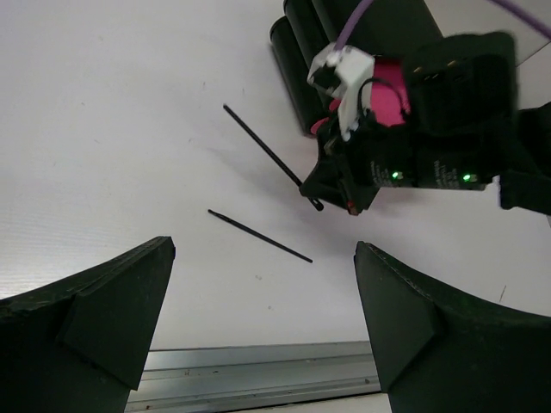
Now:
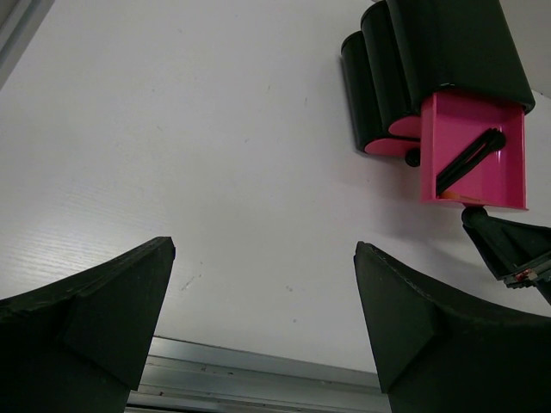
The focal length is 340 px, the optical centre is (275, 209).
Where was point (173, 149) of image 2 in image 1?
[116, 160]
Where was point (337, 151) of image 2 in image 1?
[283, 137]
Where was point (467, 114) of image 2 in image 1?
[398, 82]
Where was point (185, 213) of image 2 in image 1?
[140, 223]
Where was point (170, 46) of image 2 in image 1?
[93, 54]
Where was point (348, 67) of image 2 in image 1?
[279, 53]
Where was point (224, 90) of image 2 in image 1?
[159, 93]
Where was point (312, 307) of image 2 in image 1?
[285, 291]
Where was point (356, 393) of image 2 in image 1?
[341, 364]
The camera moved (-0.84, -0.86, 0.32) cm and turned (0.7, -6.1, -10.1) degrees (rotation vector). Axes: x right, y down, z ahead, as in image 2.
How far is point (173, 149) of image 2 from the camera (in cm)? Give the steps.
Same point in image 1: (116, 160)
Lens distortion: small
With the camera's turn undone = (116, 160) rotated by (-0.7, 6.1, 10.1) degrees = (168, 143)
Shift in y = 143 − 149 = -6 px, too small to triangulate
Estimated depth ≈ 43.6 cm
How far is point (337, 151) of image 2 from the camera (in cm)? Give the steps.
Same point in image 1: (283, 137)
Lens distortion: small
With the camera's turn undone = (283, 137) rotated by (-0.7, 6.1, 10.1) degrees = (331, 146)
Shift in x = 331 − 337 = -6 px, too small to triangulate
Estimated depth ≈ 53.3 cm
